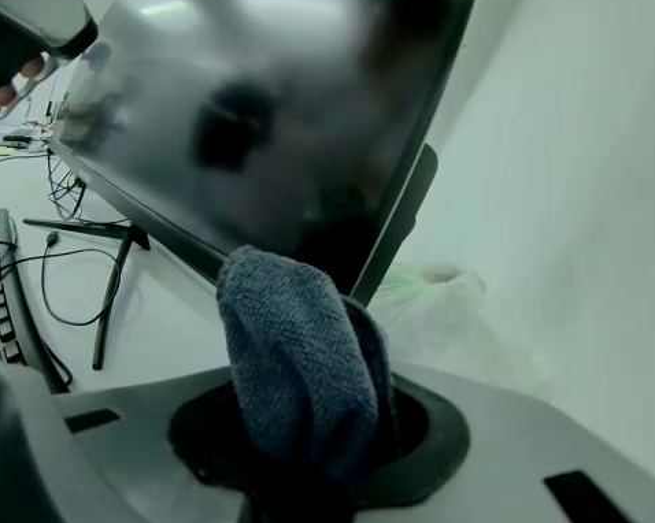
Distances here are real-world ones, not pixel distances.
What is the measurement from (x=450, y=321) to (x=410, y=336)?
0.168 feet

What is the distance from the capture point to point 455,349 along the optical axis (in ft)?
0.654

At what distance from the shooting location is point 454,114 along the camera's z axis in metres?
2.172

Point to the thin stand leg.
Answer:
[113, 292]

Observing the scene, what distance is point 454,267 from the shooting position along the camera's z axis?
0.878 feet

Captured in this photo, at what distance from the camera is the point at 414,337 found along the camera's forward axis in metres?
0.214

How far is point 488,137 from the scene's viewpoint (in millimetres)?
800

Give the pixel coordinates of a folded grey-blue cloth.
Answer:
(299, 374)

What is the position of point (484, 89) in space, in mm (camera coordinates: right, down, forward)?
(1367, -1457, 1190)

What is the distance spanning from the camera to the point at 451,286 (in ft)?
0.778

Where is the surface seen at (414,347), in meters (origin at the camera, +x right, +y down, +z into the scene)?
(0.094, 0.093, 0.208)

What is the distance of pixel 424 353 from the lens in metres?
0.201

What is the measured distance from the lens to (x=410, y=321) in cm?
22.5
